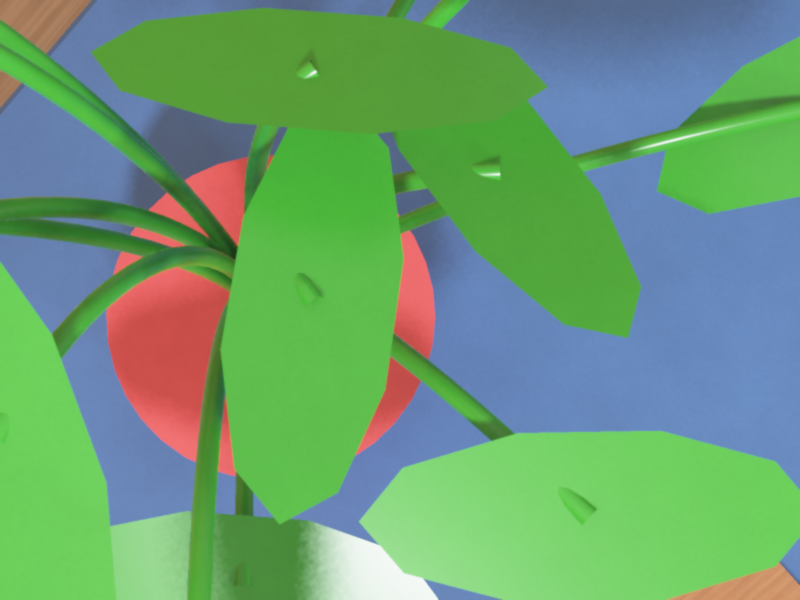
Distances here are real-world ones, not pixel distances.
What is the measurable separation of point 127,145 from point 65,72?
1.8 centimetres

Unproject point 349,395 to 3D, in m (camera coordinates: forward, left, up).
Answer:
(0.437, 0.009, -0.017)

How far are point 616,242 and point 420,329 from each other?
0.174 meters

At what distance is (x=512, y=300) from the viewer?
717 millimetres

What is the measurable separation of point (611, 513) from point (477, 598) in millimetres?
266

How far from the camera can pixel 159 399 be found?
635 millimetres

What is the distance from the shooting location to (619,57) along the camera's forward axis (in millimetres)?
729

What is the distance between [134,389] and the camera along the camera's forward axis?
63.5 cm

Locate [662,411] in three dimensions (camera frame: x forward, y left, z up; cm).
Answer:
(71.1, -7.7, -3.3)

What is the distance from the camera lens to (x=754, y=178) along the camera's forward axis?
528 millimetres

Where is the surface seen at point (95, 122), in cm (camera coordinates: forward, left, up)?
(44.1, 5.5, 3.2)

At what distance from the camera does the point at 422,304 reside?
638 millimetres

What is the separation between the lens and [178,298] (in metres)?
0.639

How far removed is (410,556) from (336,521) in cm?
26.7

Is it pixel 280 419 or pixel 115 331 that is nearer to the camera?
pixel 280 419

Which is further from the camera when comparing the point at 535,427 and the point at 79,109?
the point at 535,427

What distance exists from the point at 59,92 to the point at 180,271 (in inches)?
8.49

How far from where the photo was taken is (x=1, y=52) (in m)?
0.410

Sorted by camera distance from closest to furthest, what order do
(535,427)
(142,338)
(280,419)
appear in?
(280,419) < (142,338) < (535,427)

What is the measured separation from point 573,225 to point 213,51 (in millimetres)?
78

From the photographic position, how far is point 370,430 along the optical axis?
63.3 centimetres

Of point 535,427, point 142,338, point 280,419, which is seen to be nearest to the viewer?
point 280,419

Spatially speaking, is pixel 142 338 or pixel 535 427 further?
pixel 535 427
